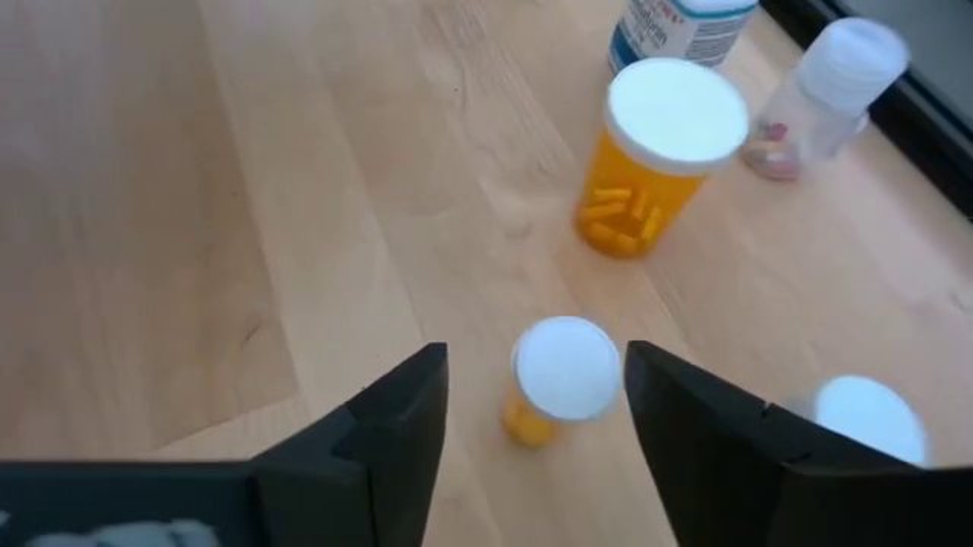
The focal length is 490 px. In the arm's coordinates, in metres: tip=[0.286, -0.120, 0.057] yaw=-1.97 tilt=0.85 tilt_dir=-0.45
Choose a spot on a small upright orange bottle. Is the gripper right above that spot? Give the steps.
Small upright orange bottle: pixel (561, 377)
Where the gripper would land: (531, 368)
Offset right in the image ≈ 0.006 m
Offset up in the image ≈ -0.002 m
Image right, in the arm's axes = (cos(yaw), sin(yaw)) = (cos(-1.97), sin(-1.97)) = (-0.389, -0.921)
Image up, in the arm's axes = (-sin(yaw), cos(yaw)) = (0.921, -0.389)
Move = offset right · image right + offset up · image up = 0.006 · (-0.389, -0.921) + (-0.002) · (0.921, -0.389) = (-0.004, -0.005) m
New position = tip + move = (0.286, -0.120) + (-0.004, -0.005) = (0.282, -0.125) m
Length of the move = √((-0.004)² + (-0.005)²) = 0.006 m
Lined up (within 0.02 m)? 0.006 < 0.02, so yes
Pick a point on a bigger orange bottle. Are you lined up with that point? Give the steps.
Bigger orange bottle: pixel (656, 152)
Where the gripper would land: (531, 368)
Offset right in the image ≈ 0.038 m
Offset up in the image ≈ 0.065 m
Image right, in the arm's axes = (cos(yaw), sin(yaw)) = (cos(-1.97), sin(-1.97)) = (-0.389, -0.921)
Image up, in the arm's axes = (-sin(yaw), cos(yaw)) = (0.921, -0.389)
Move = offset right · image right + offset up · image up = 0.038 · (-0.389, -0.921) + 0.065 · (0.921, -0.389) = (0.045, -0.060) m
New position = tip + move = (0.286, -0.120) + (0.045, -0.060) = (0.331, -0.180) m
Length of the move = √(0.045² + (-0.060)²) = 0.075 m
Lined up (within 0.02 m)? 0.075 ≥ 0.02, so no
